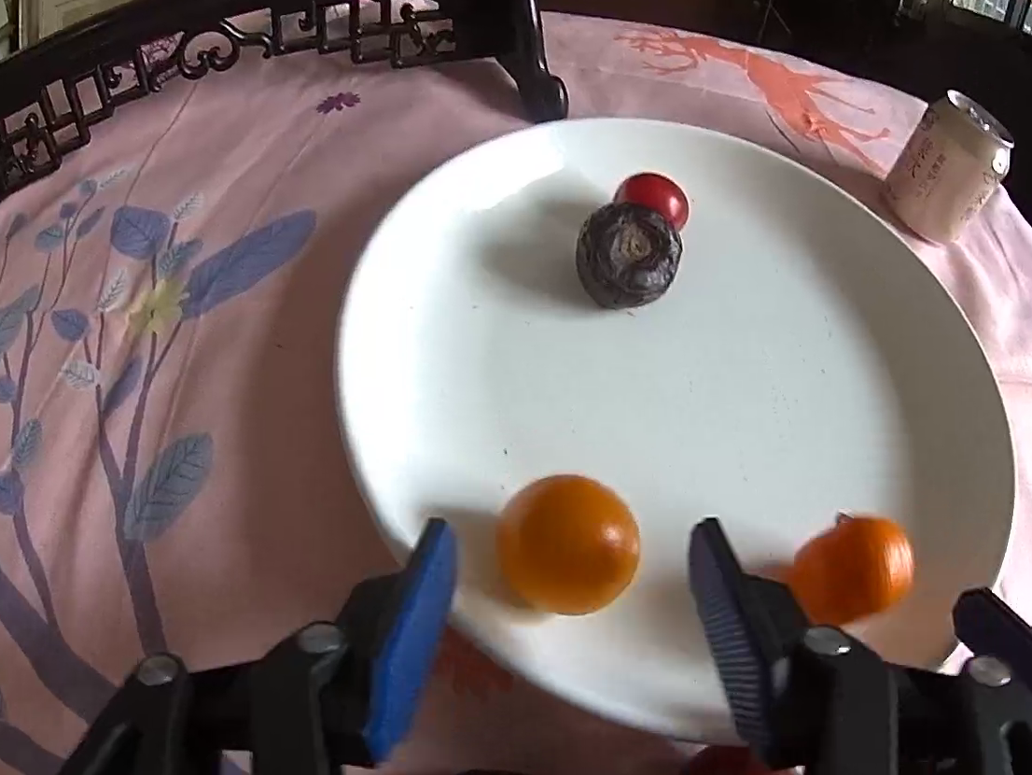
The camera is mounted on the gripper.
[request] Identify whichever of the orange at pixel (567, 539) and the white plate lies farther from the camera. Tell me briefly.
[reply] The white plate, by depth.
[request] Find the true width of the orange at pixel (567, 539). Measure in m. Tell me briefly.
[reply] Maybe 0.035 meters.
